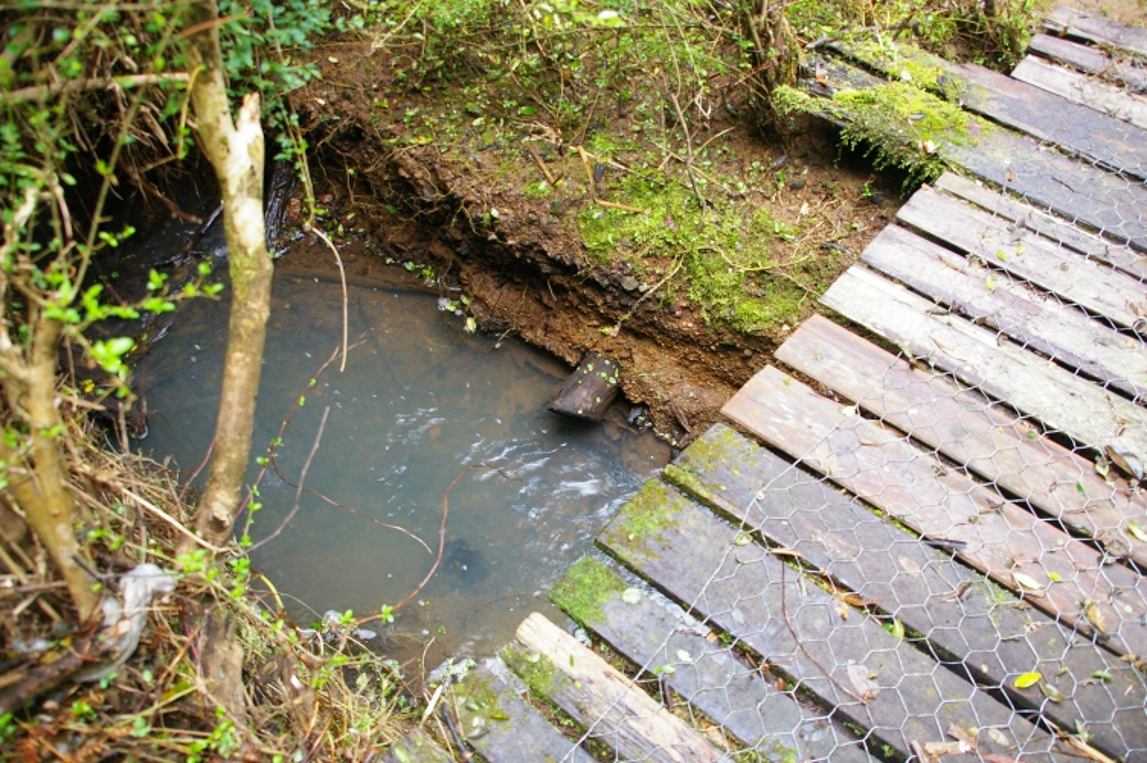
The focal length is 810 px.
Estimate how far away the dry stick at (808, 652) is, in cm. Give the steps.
Opposite edges: (780, 569), (866, 705)
Actual span ≈ 40.7 cm
Apparent span = √((866 − 780)² + (705 − 569)²) = 161 px
Depth = focal length × actual span / apparent span = 810 × 40.7 / 161 = 204.8 cm
